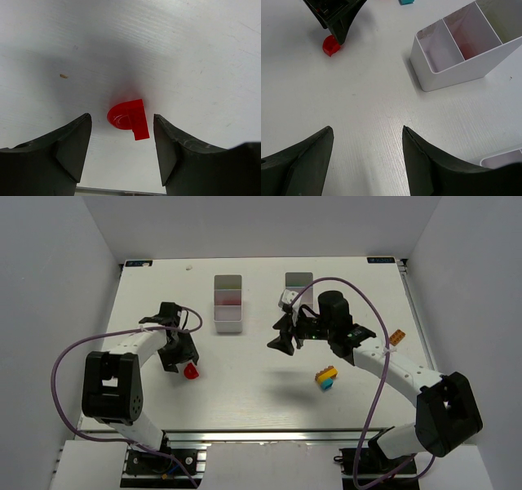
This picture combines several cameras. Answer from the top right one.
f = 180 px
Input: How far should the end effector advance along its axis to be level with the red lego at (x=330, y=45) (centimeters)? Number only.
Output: 26.9
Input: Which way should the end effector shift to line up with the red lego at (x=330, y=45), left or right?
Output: left
